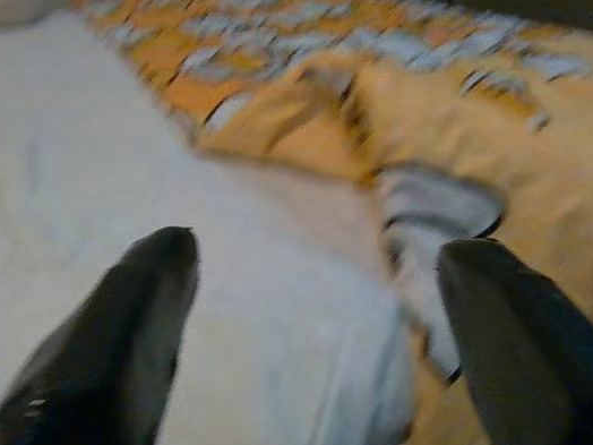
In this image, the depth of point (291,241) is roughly 377 mm.
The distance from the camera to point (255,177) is 453 mm.
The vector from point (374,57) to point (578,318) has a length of 722 mm.
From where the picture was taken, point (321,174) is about 455 mm away.
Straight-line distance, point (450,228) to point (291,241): 124 mm.
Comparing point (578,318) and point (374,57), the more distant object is point (374,57).
